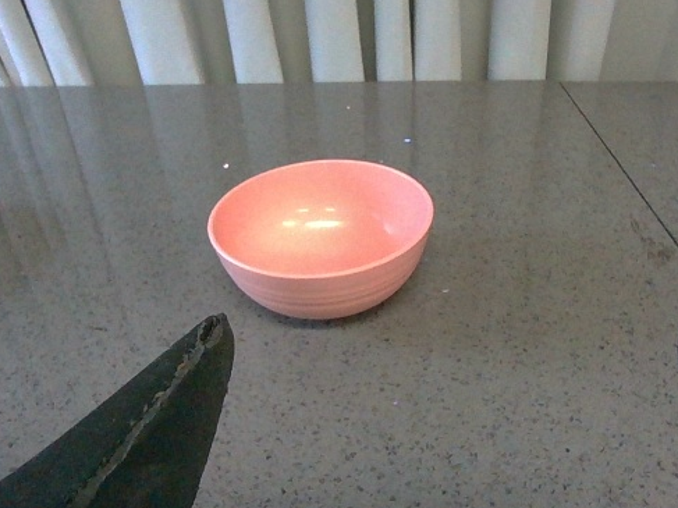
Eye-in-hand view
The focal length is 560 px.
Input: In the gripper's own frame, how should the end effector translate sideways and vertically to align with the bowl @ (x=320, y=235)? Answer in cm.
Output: 6.0 left, 14.6 down
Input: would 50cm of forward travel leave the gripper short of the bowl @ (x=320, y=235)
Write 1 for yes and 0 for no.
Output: 0
